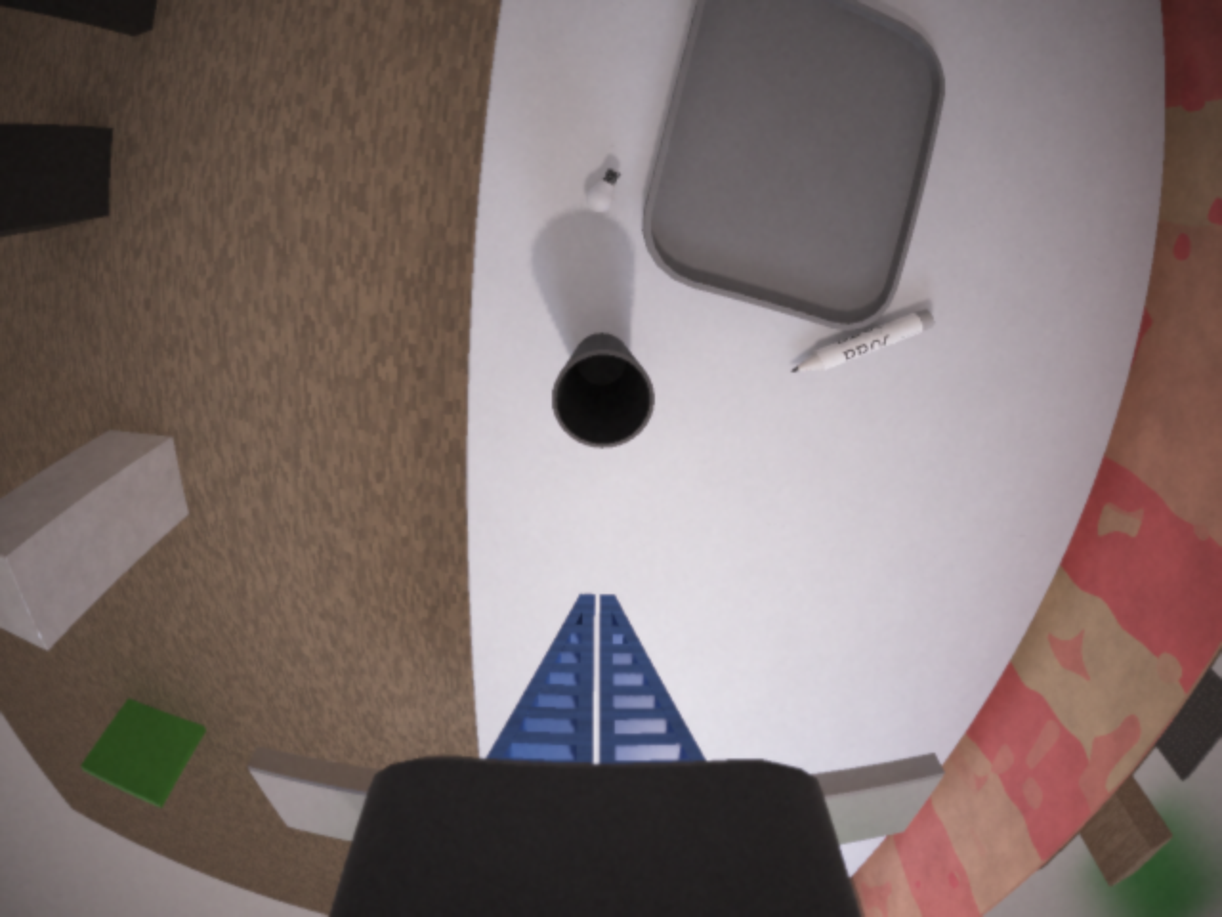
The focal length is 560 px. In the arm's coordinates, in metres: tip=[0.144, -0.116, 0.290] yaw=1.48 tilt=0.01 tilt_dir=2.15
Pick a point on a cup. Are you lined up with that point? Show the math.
Cup: at (602, 394)
Going straight down, the gripper lands at: (596, 341)
Gap right in the picture ~ 0.005 m
Gap up in the picture ~ -0.038 m
Picture right, in the arm's axes = (cos(yaw), sin(yaw)) = (cos(1.48), sin(1.48)) = (0.091, 0.996)
Picture up, in the arm's axes = (-sin(yaw), cos(yaw)) = (-0.996, 0.091)
Move = gap right * picture right + gap up * picture up = 0.005 * (0.091, 0.996) + (-0.038) * (-0.996, 0.091) = (0.038, 0.002) m
Goal = tip + move = (0.144, -0.116) + (0.038, 0.002) = (0.182, -0.114) m
Length of the move = sqrt(0.038**2 + 0.002**2) = 0.038 m
Lined up (within 0.02 m)? 0.038 >= 0.02, so no
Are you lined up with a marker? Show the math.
Marker: at (867, 341)
Going straight down, the gripper lands at: (596, 341)
Gap right in the picture ~ 0.229 m
Gap up in the picture ~ 0.014 m
Picture right, in the arm's axes = (cos(yaw), sin(yaw)) = (cos(1.48), sin(1.48)) = (0.091, 0.996)
Picture up, in the arm's axes = (-sin(yaw), cos(yaw)) = (-0.996, 0.091)
Move = gap right * picture right + gap up * picture up = 0.229 * (0.091, 0.996) + 0.014 * (-0.996, 0.091) = (0.007, 0.229) m
Goal = tip + move = (0.144, -0.116) + (0.007, 0.229) = (0.151, 0.113) m
Length of the move = sqrt(0.007**2 + 0.229**2) = 0.229 m
Lined up (within 0.02 m)? 0.229 >= 0.02, so no
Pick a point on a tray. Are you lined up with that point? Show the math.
Tray: at (795, 157)
Going straight down, the gripper lands at: (596, 341)
Gap right in the picture ~ 0.156 m
Gap up in the picture ~ 0.161 m
Picture right, in the arm's axes = (cos(yaw), sin(yaw)) = (cos(1.48), sin(1.48)) = (0.091, 0.996)
Picture up, in the arm's axes = (-sin(yaw), cos(yaw)) = (-0.996, 0.091)
Move = gap right * picture right + gap up * picture up = 0.156 * (0.091, 0.996) + 0.161 * (-0.996, 0.091) = (-0.146, 0.170) m
Goal = tip + move = (0.144, -0.116) + (-0.146, 0.170) = (-0.002, 0.054) m
Length of the move = sqrt((-0.146)**2 + 0.170**2) = 0.224 m
Lined up (within 0.02 m)? 0.224 >= 0.02, so no
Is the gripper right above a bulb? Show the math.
Bulb: at (602, 191)
Going straight down, the gripper lands at: (596, 341)
Gap right in the picture ~ 0.002 m
Gap up in the picture ~ 0.120 m
Picture right, in the arm's axes = (cos(yaw), sin(yaw)) = (cos(1.48), sin(1.48)) = (0.091, 0.996)
Picture up, in the arm's axes = (-sin(yaw), cos(yaw)) = (-0.996, 0.091)
Move = gap right * picture right + gap up * picture up = 0.002 * (0.091, 0.996) + 0.120 * (-0.996, 0.091) = (-0.119, 0.013) m
Goal = tip + move = (0.144, -0.116) + (-0.119, 0.013) = (0.025, -0.103) m
Length of the move = sqrt((-0.119)**2 + 0.013**2) = 0.120 m
Lined up (within 0.02 m)? 0.120 >= 0.02, so no
